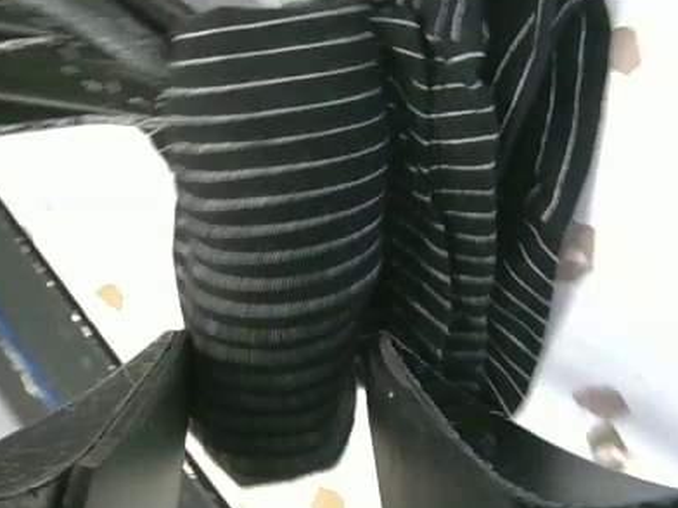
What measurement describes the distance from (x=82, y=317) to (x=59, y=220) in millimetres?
42

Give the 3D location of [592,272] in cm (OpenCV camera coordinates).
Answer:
(5.0, 0.4, 14.0)

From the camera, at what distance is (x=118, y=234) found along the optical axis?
23.3cm

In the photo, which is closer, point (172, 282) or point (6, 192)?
point (172, 282)

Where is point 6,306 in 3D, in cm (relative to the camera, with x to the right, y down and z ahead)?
(-15.4, 2.4, 30.3)

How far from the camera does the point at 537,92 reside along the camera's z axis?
125 millimetres

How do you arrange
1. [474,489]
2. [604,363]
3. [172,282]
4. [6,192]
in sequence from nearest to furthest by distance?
[474,489] < [604,363] < [172,282] < [6,192]

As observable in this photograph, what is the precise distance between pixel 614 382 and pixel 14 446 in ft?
0.383

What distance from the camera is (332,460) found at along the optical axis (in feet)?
0.470

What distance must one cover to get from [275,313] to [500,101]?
0.056 m

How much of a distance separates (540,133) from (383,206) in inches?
1.25

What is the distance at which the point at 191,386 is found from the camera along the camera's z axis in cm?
13.9

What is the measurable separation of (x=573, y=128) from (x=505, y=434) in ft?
0.207

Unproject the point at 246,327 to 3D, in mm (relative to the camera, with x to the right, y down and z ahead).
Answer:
(-17, 14, 126)

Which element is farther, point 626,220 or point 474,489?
point 626,220

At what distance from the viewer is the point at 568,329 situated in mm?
147

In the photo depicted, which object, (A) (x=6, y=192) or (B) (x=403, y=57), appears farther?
(A) (x=6, y=192)

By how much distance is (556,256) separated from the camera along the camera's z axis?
0.137 meters

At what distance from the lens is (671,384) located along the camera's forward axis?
13.9 cm

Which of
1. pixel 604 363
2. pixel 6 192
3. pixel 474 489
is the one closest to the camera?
pixel 474 489

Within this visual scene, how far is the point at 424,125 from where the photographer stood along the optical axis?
12.5 cm

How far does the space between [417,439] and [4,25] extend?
106 mm

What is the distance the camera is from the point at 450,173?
127 mm
